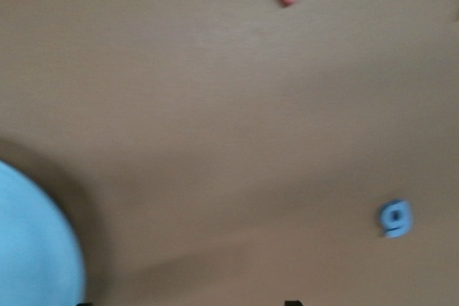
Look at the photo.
With the gripper opened to 7.5 centimeters, will the blue letter fit between the fingers?
(a) Yes
(b) No
a
Is the blue letter or is the blue plate the farther one from the camera?
(a) the blue letter
(b) the blue plate
a
